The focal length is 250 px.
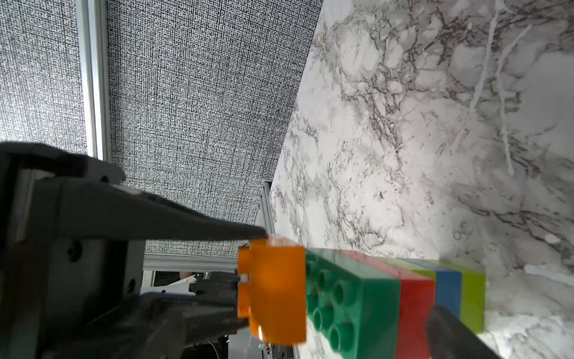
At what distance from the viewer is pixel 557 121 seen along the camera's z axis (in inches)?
4.57

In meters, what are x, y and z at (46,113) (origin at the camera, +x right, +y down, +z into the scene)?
(-0.506, -0.129, 0.570)

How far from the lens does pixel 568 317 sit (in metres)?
0.103

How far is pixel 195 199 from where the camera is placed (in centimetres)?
74.5

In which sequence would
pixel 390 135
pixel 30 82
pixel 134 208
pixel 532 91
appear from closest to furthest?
pixel 134 208
pixel 532 91
pixel 390 135
pixel 30 82

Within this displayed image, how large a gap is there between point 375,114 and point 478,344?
0.742 ft

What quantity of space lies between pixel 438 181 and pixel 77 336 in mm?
213

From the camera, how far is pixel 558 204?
11.2cm

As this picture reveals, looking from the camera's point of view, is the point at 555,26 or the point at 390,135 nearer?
the point at 555,26

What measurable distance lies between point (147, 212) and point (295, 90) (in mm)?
553

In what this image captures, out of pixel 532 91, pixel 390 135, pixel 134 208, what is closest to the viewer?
pixel 134 208

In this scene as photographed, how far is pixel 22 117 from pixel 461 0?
0.786 metres

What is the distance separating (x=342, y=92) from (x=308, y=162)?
126mm

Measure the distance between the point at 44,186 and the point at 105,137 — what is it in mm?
594

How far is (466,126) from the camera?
16.3 cm

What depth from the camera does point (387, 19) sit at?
0.878 feet

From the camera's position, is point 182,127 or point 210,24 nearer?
point 210,24

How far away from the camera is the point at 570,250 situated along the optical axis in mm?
105

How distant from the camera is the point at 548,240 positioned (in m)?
0.113

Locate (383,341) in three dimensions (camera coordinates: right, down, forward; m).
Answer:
(0.039, 0.060, 0.098)

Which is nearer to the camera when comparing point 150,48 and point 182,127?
point 150,48

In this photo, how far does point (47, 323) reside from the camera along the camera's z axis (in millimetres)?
96

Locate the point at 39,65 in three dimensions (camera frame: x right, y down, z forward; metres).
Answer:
(-0.479, -0.206, 0.524)
